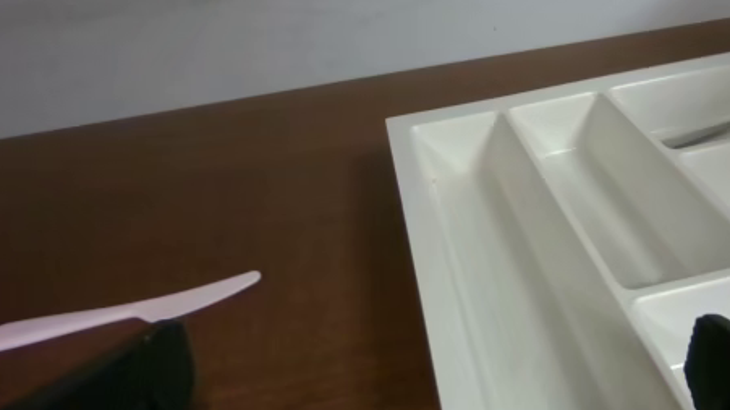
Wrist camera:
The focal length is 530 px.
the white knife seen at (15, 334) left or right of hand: Left
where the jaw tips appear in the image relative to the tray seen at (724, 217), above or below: Below
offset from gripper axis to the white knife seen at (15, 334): 10.9 inches to the left / 7.0 inches down
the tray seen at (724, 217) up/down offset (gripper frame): 3.2 inches down
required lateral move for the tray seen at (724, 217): Right
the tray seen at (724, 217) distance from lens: 11.2 inches
